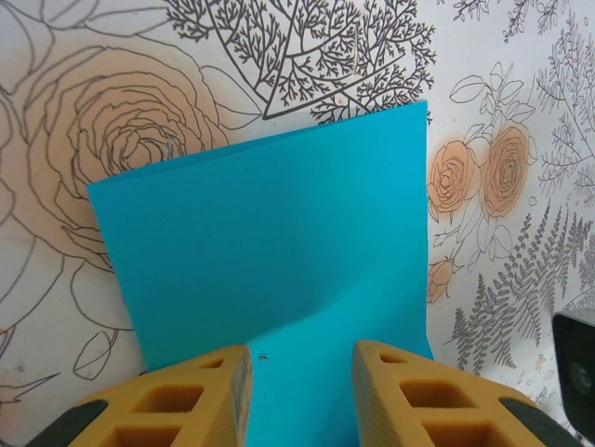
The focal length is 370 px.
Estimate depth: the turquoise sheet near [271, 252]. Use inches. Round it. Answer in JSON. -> {"value_in": 4}
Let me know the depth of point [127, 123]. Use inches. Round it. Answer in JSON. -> {"value_in": 3}
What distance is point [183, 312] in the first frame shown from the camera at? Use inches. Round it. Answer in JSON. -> {"value_in": 3}
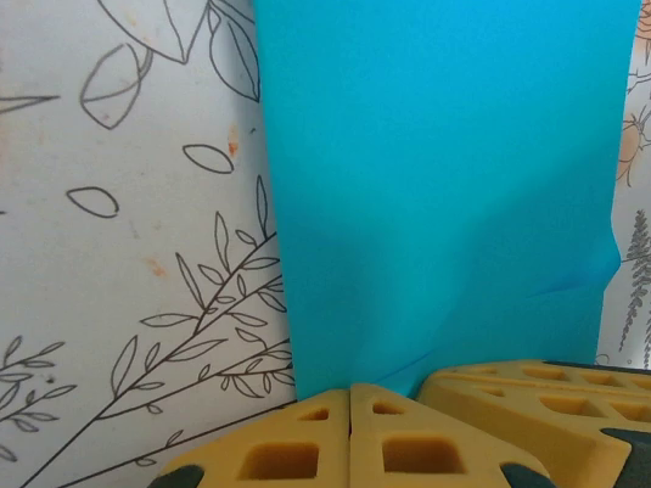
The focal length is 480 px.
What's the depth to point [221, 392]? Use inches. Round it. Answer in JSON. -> {"value_in": 3}
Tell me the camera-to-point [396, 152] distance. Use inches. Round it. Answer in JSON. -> {"value_in": 3}
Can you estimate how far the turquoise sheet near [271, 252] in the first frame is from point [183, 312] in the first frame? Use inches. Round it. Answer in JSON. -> {"value_in": 1}
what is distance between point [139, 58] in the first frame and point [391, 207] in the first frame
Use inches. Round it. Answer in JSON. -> {"value_in": 3}
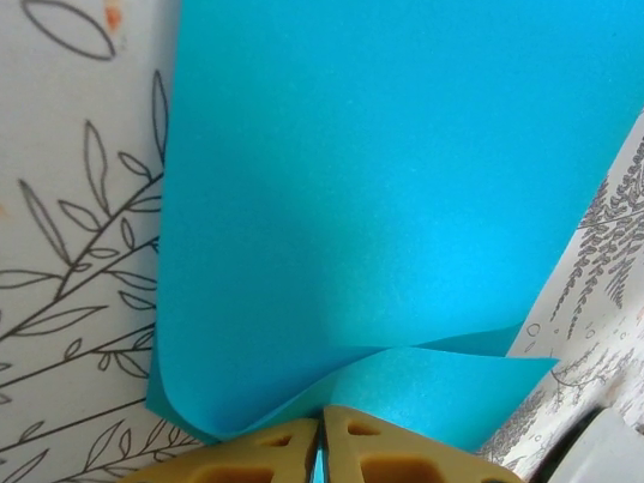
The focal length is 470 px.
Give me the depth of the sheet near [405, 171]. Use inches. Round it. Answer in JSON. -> {"value_in": 3}
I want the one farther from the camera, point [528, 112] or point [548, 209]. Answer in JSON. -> {"value": "point [548, 209]"}
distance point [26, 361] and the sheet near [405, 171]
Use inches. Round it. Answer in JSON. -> {"value_in": 2}
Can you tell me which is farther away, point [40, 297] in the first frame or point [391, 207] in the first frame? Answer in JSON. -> {"value": "point [391, 207] in the first frame"}
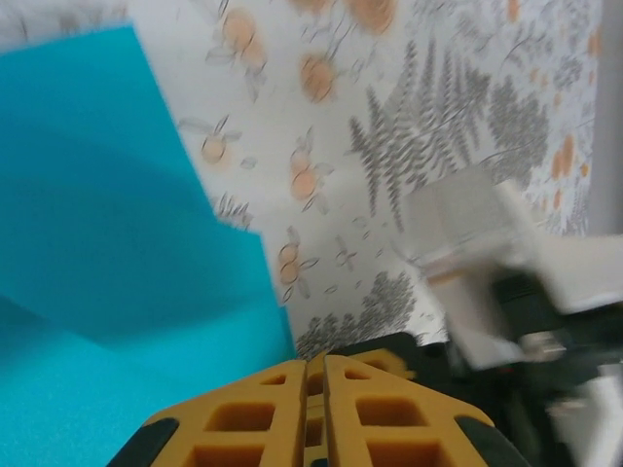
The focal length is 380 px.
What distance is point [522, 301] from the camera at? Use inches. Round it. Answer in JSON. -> {"value_in": 3}
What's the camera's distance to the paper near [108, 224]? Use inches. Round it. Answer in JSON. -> {"value_in": 4}
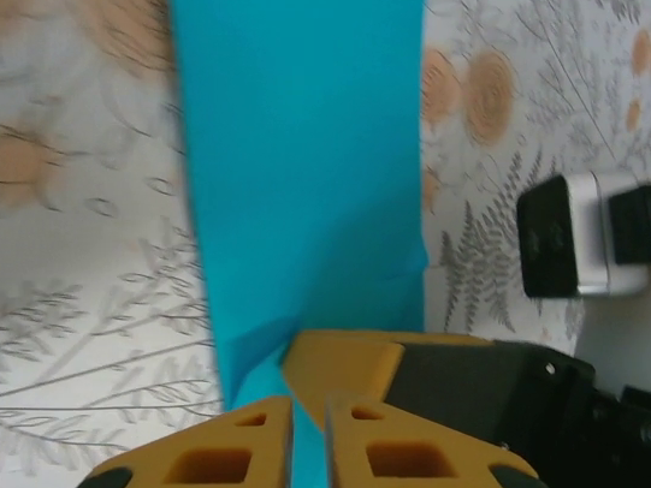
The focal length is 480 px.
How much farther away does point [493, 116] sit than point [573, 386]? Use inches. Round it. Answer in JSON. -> {"value_in": 3}
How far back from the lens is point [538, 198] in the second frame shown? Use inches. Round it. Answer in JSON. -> {"value_in": 4}
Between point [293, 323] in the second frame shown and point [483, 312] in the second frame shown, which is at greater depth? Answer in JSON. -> {"value": "point [483, 312] in the second frame shown"}
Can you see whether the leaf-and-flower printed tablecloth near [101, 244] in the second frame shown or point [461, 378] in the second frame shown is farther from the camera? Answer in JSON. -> {"value": "point [461, 378] in the second frame shown"}
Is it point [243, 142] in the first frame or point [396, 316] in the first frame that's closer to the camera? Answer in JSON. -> {"value": "point [243, 142] in the first frame"}
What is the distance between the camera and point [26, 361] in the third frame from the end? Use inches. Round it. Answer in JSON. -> {"value_in": 2}
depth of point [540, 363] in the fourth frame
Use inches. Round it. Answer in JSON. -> {"value_in": 3}
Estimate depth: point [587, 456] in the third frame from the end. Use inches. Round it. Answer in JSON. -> {"value_in": 9}
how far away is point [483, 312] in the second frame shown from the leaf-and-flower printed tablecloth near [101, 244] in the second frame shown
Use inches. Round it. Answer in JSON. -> {"value_in": 3}
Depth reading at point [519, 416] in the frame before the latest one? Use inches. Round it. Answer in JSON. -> {"value_in": 5}
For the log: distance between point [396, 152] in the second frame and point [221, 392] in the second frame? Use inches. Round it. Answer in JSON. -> {"value_in": 2}
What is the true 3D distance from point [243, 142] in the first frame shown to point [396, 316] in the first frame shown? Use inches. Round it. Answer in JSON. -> {"value_in": 3}
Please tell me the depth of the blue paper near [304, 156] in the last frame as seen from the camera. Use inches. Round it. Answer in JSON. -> {"value_in": 6}
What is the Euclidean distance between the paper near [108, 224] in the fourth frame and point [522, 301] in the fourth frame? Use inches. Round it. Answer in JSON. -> {"value_in": 4}
